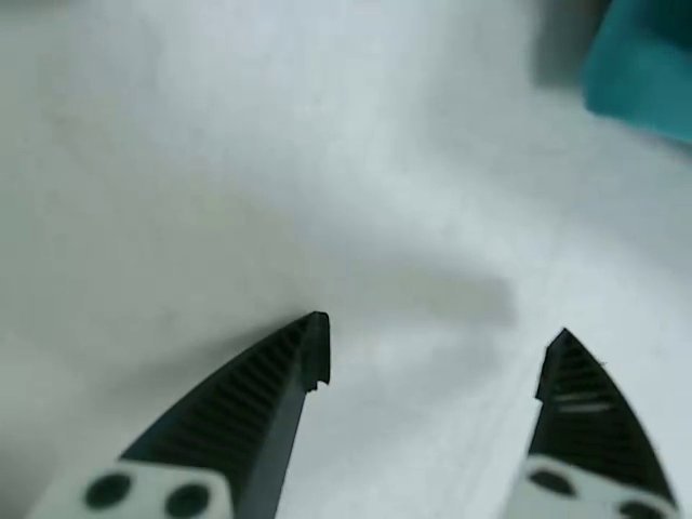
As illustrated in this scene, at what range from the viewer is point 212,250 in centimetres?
11.6

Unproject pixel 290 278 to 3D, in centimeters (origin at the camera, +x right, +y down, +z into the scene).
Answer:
(-1.7, 0.5, 12.1)

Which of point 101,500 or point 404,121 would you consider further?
point 404,121

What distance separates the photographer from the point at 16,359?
0.361ft

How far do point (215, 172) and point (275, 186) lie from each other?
0.55 inches

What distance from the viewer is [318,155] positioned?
0.119 meters

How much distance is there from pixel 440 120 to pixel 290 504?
0.347ft

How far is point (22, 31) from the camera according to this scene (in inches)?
4.06

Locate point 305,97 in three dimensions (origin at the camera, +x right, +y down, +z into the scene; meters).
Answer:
(-0.013, -0.039, 0.116)

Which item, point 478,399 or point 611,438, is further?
point 478,399

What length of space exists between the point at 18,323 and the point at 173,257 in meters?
0.036

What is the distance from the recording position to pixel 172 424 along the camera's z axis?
3.46 inches

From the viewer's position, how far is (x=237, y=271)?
0.118 meters

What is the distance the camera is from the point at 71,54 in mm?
106

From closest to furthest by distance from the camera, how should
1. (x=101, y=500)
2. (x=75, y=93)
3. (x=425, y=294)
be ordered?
(x=101, y=500)
(x=75, y=93)
(x=425, y=294)

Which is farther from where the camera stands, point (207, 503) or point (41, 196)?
point (41, 196)

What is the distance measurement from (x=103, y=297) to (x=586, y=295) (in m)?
0.125

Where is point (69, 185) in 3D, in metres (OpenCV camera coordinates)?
(-0.064, -0.016, 0.108)

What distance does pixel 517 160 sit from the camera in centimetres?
12.9

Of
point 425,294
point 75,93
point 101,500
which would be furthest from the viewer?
point 425,294

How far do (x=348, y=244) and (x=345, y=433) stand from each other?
0.049 m

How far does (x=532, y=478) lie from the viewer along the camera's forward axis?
76 mm

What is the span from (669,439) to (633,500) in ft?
0.314
